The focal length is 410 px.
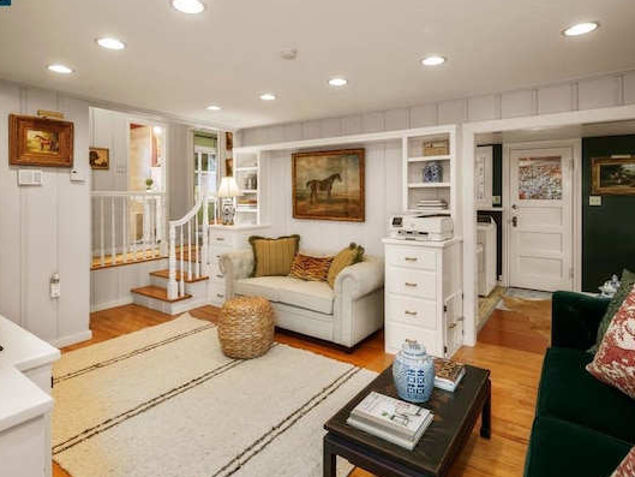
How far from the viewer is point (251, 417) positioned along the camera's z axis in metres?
2.36

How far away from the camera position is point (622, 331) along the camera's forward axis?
1798 millimetres

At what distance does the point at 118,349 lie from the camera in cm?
342

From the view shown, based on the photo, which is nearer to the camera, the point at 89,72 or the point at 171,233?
the point at 89,72

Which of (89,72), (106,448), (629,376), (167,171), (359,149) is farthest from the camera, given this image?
(167,171)

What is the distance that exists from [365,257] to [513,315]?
6.27ft

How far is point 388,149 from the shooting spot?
410cm

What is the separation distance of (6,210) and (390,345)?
3.29 meters

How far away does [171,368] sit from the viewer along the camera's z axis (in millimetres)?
3032

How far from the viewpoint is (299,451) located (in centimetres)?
206

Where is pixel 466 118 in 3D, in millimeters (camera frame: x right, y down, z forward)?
(1289, -1042, 3554)

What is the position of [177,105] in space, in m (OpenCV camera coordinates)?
(-1.35, -1.28, 3.87)

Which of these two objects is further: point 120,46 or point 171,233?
point 171,233

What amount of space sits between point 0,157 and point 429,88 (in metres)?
3.41

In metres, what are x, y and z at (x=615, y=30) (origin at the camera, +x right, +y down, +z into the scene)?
(1.61, -1.12, 2.23)

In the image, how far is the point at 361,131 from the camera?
13.7 ft

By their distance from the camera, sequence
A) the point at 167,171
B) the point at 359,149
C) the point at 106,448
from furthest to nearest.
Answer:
the point at 167,171, the point at 359,149, the point at 106,448

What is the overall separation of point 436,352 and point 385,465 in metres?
1.91

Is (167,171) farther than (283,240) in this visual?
Yes

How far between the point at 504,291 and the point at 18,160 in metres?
5.74

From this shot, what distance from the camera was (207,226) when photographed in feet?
16.1

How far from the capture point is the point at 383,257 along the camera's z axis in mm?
4079

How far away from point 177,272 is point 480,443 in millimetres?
4100
